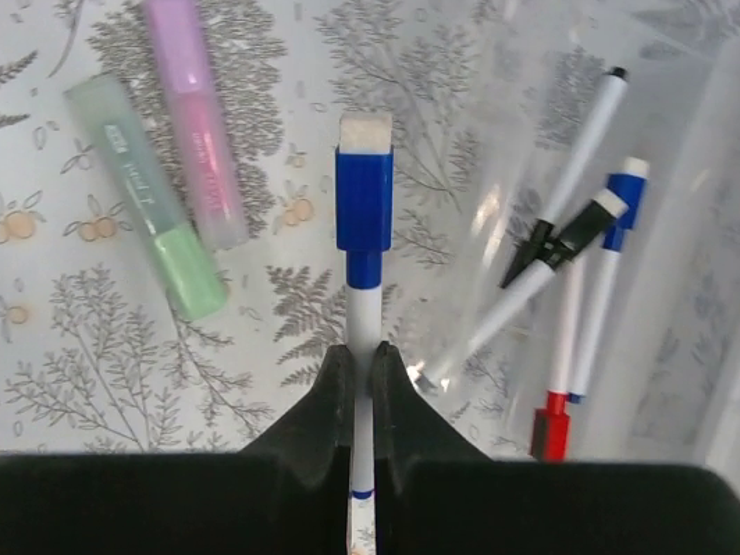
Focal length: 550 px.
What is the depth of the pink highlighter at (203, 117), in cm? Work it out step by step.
True size ≈ 2.2 cm
Endpoints: (174, 125), (221, 113)
Apparent size = √((221 − 174)² + (125 − 113)²) = 49 px
Distance = focal length × true size ÷ apparent size = 550 × 2.2 ÷ 49 = 24.7 cm
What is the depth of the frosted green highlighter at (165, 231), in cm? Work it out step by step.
True size ≈ 11.8 cm
Endpoints: (89, 81), (208, 314)
Apparent size = √((208 − 89)² + (314 − 81)²) = 262 px
Distance = focal length × true size ÷ apparent size = 550 × 11.8 ÷ 262 = 24.8 cm
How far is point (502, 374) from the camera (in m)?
0.334
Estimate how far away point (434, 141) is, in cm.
29.7
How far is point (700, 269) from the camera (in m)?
0.269
